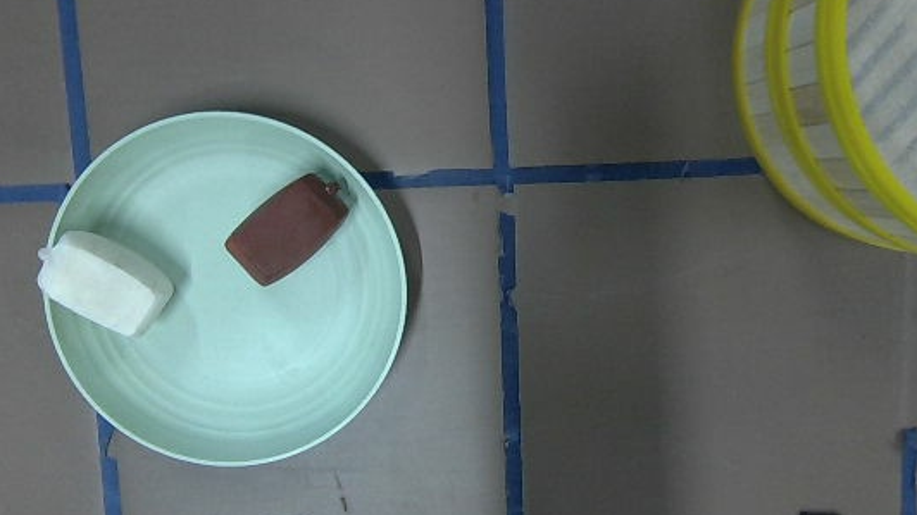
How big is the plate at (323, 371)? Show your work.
True size ≈ 19.9 cm
Edge pixels: (59, 206), (388, 370)
Apparent size = √((388 - 59)² + (370 - 206)²) = 368 px
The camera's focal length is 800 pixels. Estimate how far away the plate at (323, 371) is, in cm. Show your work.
Depth = focal length × true size / apparent size = 800 × 19.9 / 368 = 43.3 cm
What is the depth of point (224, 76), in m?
0.46
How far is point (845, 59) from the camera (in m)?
0.35
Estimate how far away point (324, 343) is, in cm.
46.8
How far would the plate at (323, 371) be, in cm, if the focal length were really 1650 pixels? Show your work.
Depth = focal length × true size / apparent size = 1650 × 19.9 / 368 = 89.2 cm
